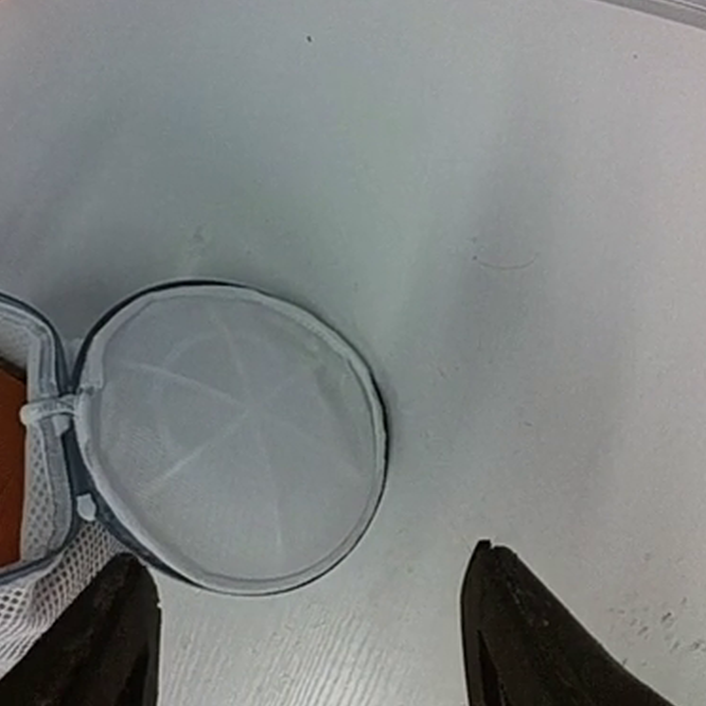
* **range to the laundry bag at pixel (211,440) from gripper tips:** 18.5 cm.
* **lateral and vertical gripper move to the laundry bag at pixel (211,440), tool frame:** 4.3 cm left and 10.3 cm down.
